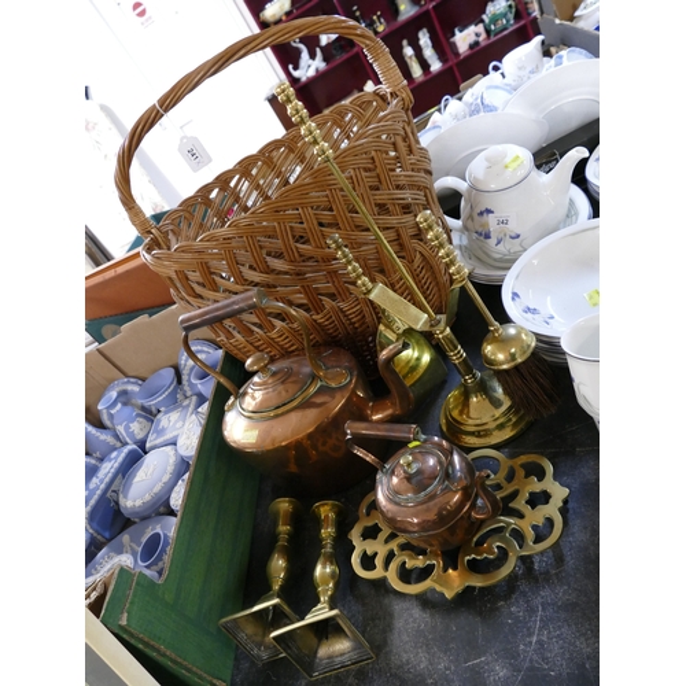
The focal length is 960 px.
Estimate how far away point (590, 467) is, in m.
0.961
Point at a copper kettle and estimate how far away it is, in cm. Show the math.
Position in the image: (299, 404)
Edges: (190, 313), (371, 469)
Size in the image = sqrt((371 - 190)^2 + (469 - 313)^2) = 239 px
Actual size ≈ 25.9 cm
Depth = focal length * actual size / size in the image = 960 * 25.9 / 239 = 104.0 cm
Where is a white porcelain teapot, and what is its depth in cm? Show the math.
Position in the image: (509, 202)
Edges: (464, 232), (586, 150)
Size in the image = sqrt((586 - 464)^2 + (232 - 150)^2) = 147 px
Actual size ≈ 17.6 cm
Depth = focal length * actual size / size in the image = 960 * 17.6 / 147 = 114.9 cm
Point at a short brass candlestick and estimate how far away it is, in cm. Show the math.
Position in the image: (324, 622)
Edges: (321, 675), (328, 501)
Size in the image = sqrt((328 - 321)^2 + (675 - 501)^2) = 174 px
Actual size ≈ 17.5 cm
Depth = focal length * actual size / size in the image = 960 * 17.5 / 174 = 96.6 cm
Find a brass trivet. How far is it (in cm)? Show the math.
Position in the image: (489, 542)
Edges: (360, 575), (568, 493)
Size in the image = sqrt((568 - 360)^2 + (575 - 493)^2) = 224 px
Actual size ≈ 22.5 cm
Depth = focal length * actual size / size in the image = 960 * 22.5 / 224 = 96.4 cm
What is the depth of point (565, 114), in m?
1.299
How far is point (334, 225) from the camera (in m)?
1.024
